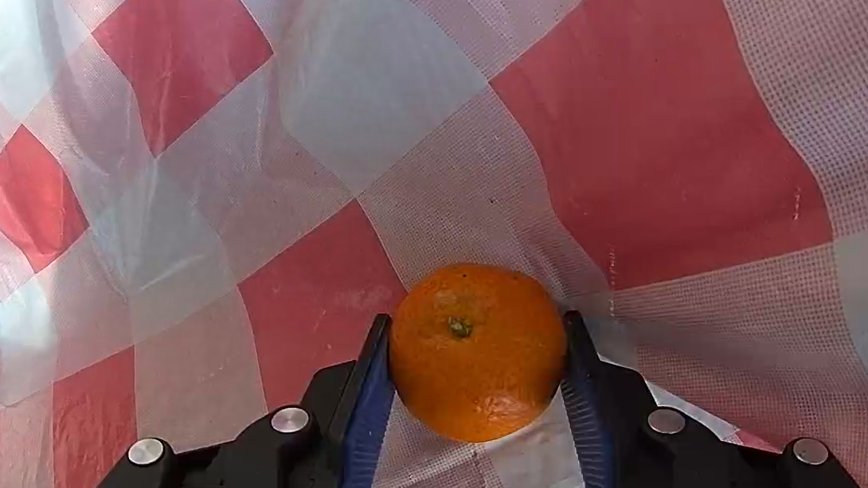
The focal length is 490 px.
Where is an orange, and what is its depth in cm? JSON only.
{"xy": [475, 339], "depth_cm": 9.6}
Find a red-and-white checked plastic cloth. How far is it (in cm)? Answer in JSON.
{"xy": [705, 5], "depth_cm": 5.5}
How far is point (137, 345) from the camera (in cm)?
14.9
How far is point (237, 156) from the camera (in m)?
0.148
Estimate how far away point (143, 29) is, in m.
0.128
